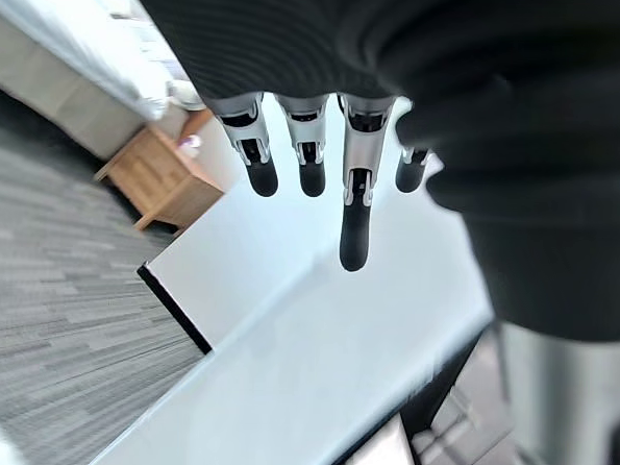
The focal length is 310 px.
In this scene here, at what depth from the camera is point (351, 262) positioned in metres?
0.164

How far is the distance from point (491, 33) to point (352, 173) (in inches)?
3.17

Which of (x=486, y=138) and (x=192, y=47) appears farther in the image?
(x=192, y=47)

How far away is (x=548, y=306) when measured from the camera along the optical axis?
0.059m

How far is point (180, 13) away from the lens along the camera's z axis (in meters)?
0.071

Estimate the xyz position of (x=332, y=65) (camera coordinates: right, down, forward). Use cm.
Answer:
(0.5, -3.9, 7.5)

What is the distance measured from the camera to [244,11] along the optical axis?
0.066 metres

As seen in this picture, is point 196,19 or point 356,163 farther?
point 356,163

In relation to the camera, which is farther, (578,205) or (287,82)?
(287,82)

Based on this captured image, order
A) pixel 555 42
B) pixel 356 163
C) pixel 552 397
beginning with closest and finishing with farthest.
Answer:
1. pixel 555 42
2. pixel 552 397
3. pixel 356 163

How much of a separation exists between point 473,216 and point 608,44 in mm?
31

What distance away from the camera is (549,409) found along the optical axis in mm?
66

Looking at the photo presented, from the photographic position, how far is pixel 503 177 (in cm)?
5.5

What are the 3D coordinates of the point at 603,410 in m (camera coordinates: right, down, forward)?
(0.059, 0.035, 0.060)

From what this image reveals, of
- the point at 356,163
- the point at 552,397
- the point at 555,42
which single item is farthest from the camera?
the point at 356,163

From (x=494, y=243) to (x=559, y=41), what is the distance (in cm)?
3.4

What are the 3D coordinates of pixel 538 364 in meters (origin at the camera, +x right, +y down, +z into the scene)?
(0.048, 0.028, 0.065)

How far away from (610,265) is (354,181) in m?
0.089

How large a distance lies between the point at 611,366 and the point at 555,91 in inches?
2.02

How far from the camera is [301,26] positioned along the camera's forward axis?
6.6 centimetres

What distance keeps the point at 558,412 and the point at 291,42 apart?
0.321ft

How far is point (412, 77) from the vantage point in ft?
0.195

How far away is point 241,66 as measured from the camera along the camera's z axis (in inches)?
3.22
